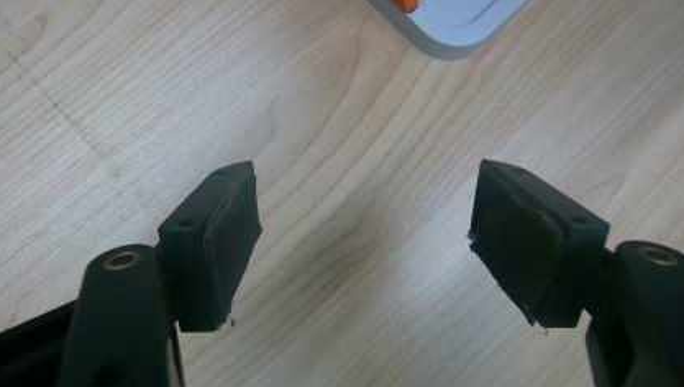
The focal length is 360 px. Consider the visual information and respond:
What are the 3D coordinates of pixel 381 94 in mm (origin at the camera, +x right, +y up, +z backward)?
(18, 45, -161)

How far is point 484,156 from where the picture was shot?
160 mm

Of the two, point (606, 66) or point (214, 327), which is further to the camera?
point (606, 66)

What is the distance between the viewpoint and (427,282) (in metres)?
0.151

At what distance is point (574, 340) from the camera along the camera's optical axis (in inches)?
6.00

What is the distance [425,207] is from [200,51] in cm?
12.1

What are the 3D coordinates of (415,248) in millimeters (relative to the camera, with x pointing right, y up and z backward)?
(32, -24, -152)

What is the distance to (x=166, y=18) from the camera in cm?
15.8

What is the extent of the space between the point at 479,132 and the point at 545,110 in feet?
0.113

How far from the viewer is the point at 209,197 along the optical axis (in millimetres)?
85

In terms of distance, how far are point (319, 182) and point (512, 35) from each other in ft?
0.386

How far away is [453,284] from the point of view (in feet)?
0.497

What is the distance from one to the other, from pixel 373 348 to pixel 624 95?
0.168 meters

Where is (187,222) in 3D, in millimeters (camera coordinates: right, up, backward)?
(-33, -6, -75)

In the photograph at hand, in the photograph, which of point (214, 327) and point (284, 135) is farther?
point (284, 135)

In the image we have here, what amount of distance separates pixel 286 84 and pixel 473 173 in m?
0.092

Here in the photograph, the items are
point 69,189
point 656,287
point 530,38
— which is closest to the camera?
point 656,287

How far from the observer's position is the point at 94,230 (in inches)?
5.67

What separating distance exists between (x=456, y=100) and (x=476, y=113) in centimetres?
1.1

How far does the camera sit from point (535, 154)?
0.532ft

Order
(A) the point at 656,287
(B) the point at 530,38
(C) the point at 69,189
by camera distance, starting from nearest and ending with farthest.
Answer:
(A) the point at 656,287, (C) the point at 69,189, (B) the point at 530,38

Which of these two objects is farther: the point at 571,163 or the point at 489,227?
the point at 571,163

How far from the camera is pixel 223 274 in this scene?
8.1 centimetres
